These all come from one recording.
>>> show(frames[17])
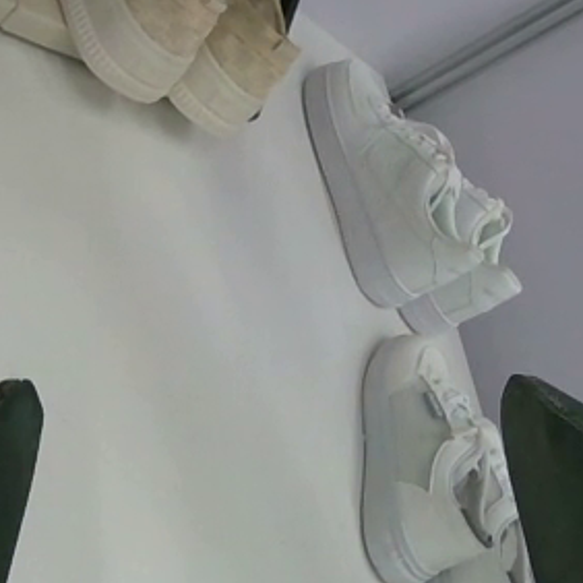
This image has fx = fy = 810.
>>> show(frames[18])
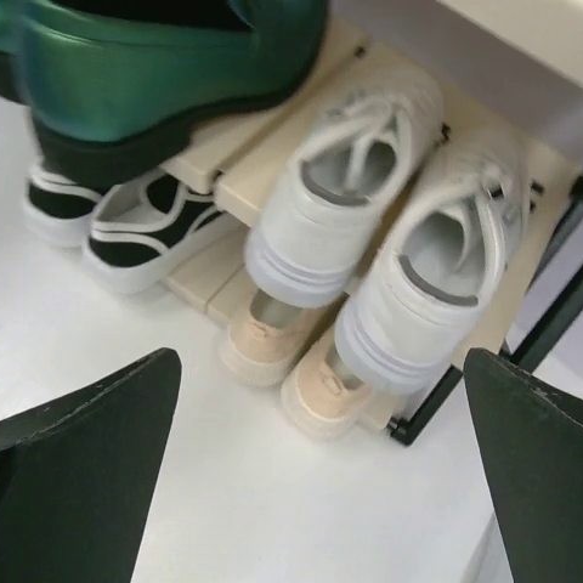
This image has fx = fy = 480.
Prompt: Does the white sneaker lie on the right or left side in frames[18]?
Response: right

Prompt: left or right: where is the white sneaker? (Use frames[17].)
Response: right

